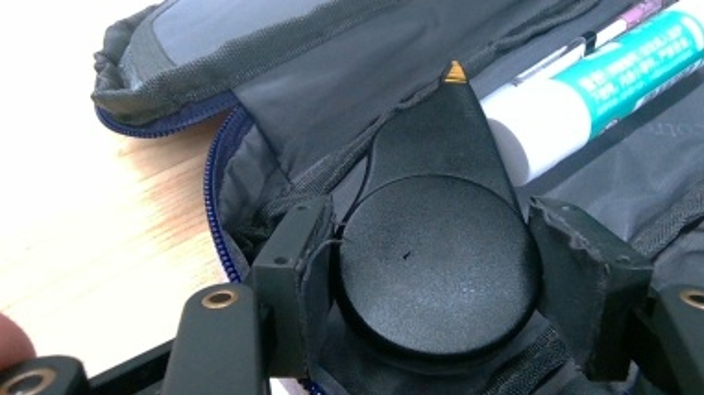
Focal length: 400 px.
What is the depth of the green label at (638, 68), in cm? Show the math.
Actual size ≈ 2.2 cm
Edge pixels: (619, 39), (655, 95)
Apparent size = √((655 - 619)² + (95 - 39)²) = 67 px
Depth = focal length × actual size / apparent size = 400 × 2.2 / 67 = 13.1 cm
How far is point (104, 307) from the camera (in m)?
0.131
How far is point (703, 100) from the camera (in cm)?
14.8
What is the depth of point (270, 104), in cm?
12.3
